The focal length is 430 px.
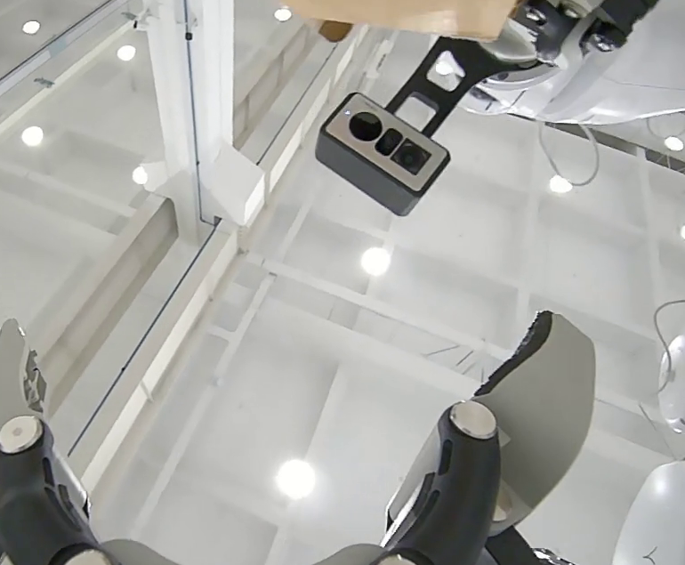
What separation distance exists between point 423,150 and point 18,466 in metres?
0.220

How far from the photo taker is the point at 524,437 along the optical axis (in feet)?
0.304

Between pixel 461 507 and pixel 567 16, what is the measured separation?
0.181 metres

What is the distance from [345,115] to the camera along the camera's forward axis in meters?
0.240

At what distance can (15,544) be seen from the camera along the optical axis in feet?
0.184

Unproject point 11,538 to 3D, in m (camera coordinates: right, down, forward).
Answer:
(-0.052, 0.041, 0.057)

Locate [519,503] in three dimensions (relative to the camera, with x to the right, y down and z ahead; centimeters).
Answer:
(3.4, 4.4, 8.8)

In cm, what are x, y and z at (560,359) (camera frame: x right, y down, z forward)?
(4.7, 1.7, 10.2)

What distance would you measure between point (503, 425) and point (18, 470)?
3.73 inches

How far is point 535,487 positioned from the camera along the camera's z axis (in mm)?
90

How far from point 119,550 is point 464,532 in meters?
0.053

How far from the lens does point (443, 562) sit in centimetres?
6.4

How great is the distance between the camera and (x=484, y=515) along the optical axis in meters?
0.073

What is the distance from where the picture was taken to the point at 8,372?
0.292 ft

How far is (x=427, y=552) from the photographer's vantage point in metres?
0.064

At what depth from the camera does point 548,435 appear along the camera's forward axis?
9.3 cm
